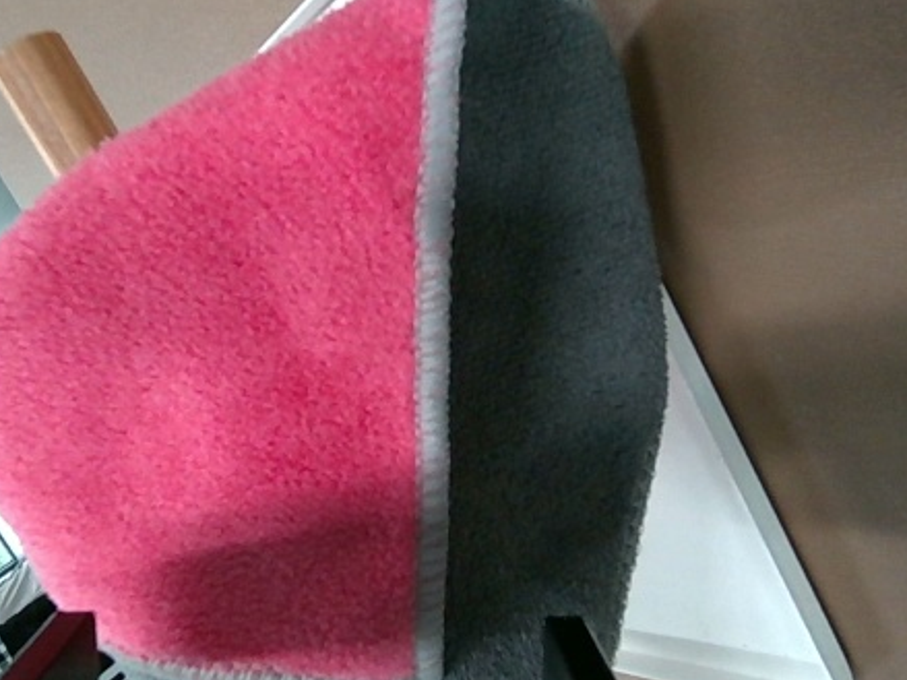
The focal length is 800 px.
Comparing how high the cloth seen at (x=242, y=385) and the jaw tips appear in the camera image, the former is higher.
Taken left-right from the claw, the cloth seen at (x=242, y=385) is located 1.3 centimetres left.
